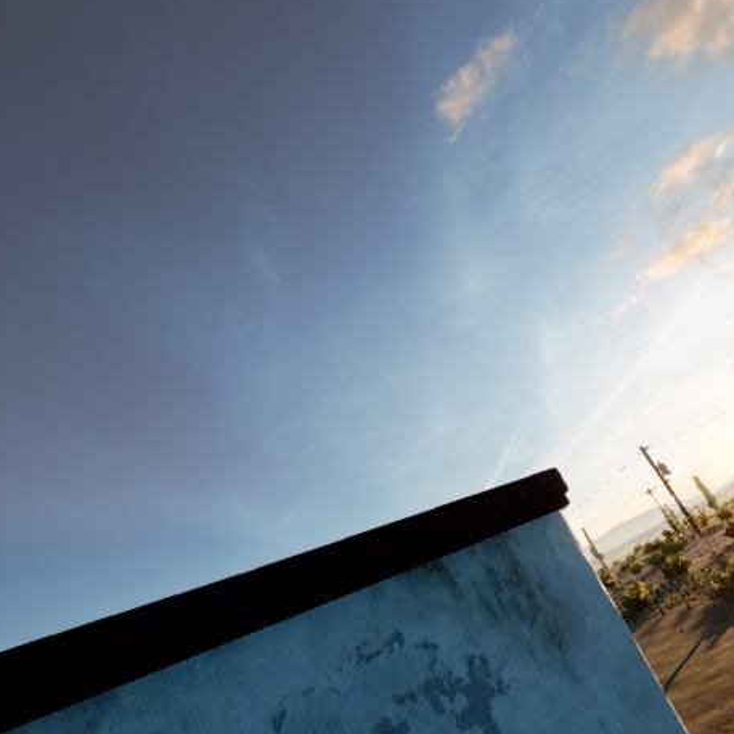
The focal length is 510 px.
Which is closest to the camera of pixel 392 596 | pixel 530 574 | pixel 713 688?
pixel 392 596

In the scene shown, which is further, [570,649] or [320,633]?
[570,649]

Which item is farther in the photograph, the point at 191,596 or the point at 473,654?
the point at 473,654

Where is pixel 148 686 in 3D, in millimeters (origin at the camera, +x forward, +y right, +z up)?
(2263, -910, -1377)

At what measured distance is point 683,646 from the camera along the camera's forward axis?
19465mm

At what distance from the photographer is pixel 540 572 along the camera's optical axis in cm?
302

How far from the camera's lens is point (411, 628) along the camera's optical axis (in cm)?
265

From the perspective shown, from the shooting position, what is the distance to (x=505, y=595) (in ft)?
9.46

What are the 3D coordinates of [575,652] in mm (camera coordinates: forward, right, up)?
(2777, 1202, -1648)

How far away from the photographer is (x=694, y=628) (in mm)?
21213

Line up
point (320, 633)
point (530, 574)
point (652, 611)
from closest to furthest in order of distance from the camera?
point (320, 633) → point (530, 574) → point (652, 611)

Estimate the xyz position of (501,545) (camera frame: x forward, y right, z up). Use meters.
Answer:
(3.07, 0.85, -1.12)

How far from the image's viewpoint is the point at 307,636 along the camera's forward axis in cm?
252

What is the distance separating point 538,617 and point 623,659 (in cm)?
57

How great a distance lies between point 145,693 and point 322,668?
0.75 m

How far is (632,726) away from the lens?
261cm

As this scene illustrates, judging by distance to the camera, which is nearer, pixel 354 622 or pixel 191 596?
pixel 191 596

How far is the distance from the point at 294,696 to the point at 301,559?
594 mm

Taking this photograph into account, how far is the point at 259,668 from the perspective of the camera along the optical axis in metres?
2.39

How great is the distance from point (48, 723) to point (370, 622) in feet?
4.46

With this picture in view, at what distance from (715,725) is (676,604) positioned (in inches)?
790

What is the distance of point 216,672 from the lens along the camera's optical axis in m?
2.35

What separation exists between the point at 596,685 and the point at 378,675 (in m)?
1.27
